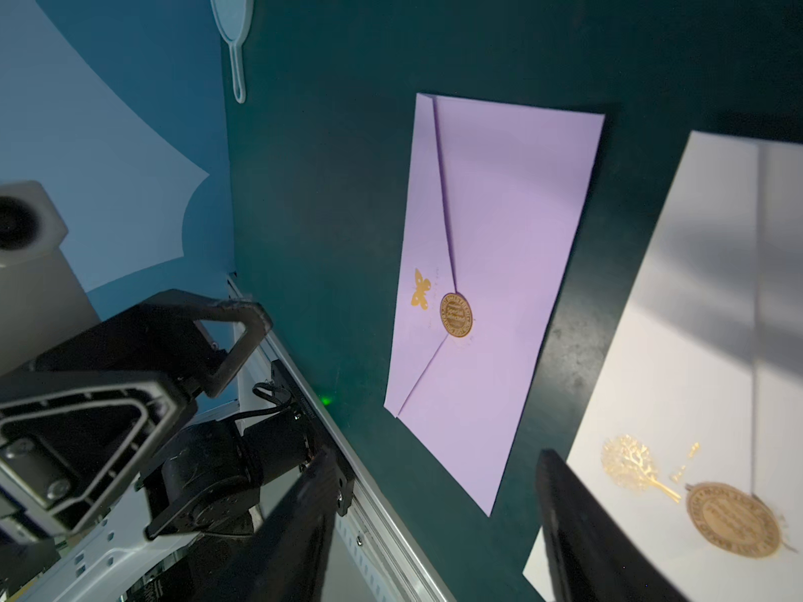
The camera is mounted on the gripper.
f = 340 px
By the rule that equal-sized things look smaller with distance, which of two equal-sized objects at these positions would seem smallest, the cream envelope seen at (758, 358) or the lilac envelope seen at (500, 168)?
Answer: the lilac envelope
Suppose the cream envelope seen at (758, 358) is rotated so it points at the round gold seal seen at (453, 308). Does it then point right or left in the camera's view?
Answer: left
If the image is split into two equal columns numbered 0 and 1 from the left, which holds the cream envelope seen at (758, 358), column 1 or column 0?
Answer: column 1
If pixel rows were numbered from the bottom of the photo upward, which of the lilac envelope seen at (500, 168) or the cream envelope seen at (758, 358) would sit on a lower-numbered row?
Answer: the cream envelope
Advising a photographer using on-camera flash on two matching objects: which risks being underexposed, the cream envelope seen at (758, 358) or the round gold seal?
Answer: the round gold seal
